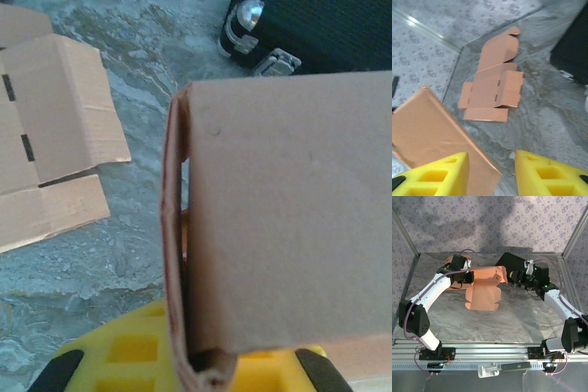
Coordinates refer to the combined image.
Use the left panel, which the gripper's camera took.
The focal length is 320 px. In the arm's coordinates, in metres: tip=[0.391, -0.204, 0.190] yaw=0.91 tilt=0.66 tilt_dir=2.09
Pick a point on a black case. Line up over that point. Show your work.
Black case: at (342, 33)
Spot straight below the gripper: (125, 273)
Error right in the picture ≈ 0.162 m
Error up in the picture ≈ 0.193 m
Picture right, in the arm's axes = (cos(yaw), sin(yaw)) = (cos(0.91), sin(0.91)) = (0.614, 0.790)
Picture up, in the arm's axes = (-sin(yaw), cos(yaw)) = (-0.790, 0.614)
Move = error right × picture right + error up × picture up = 0.162 × (0.614, 0.790) + 0.193 × (-0.790, 0.614) = (-0.053, 0.246) m
Target = tip + move = (0.391, -0.204) + (-0.053, 0.246) = (0.338, 0.042) m
Distance to move = √((-0.053)² + 0.246²) = 0.252 m
Lined up before the move (within 0.02 m)? 0.252 ≥ 0.02, so no
